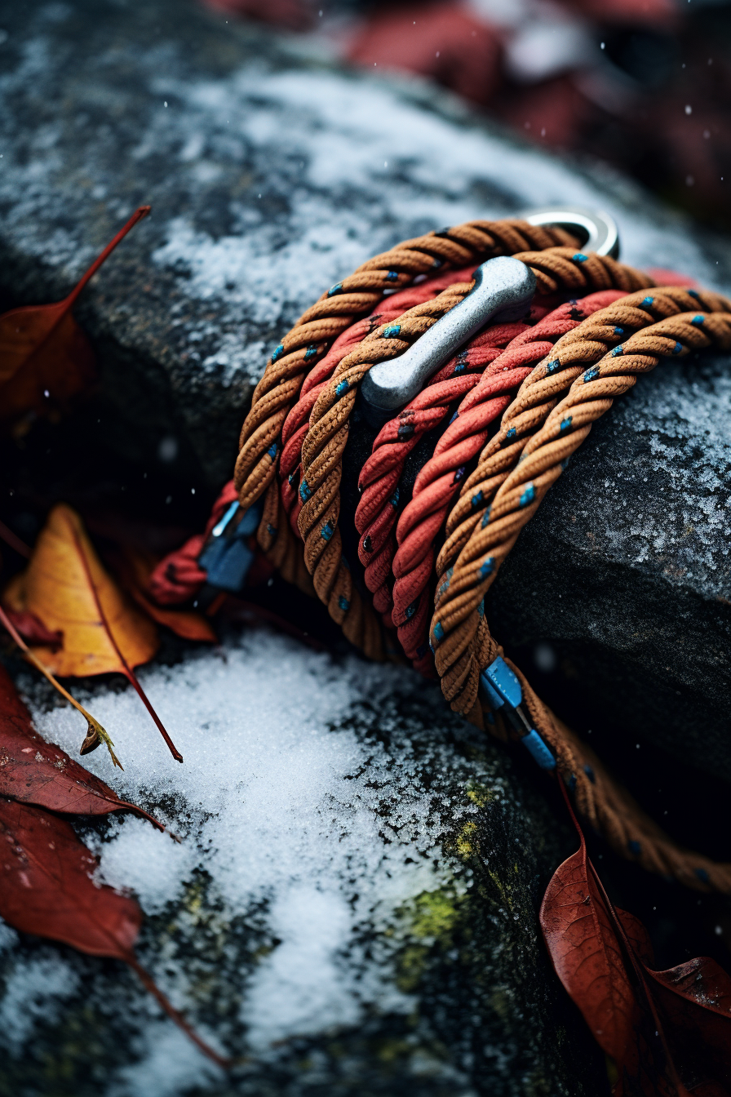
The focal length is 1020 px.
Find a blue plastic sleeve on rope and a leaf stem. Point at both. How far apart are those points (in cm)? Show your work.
Blue plastic sleeve on rope: at (230, 548), depth ~ 27.5 cm
Leaf stem: at (120, 654), depth ~ 27.2 cm
Gap across the image ~ 4.1 cm
Depth gap = 27.5 - 27.2 = 0.3 cm
Straight-line distance = sqrt(gap across the image**2 + depth gap**2) = sqrt(4.1**2 + 0.3**2) = 4.1 cm
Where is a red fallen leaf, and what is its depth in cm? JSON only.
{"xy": [590, 953], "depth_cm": 24.1}
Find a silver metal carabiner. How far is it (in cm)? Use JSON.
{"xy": [477, 311], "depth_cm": 25.0}
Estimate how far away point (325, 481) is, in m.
0.249
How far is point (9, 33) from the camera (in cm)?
39.1
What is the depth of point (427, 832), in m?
0.248
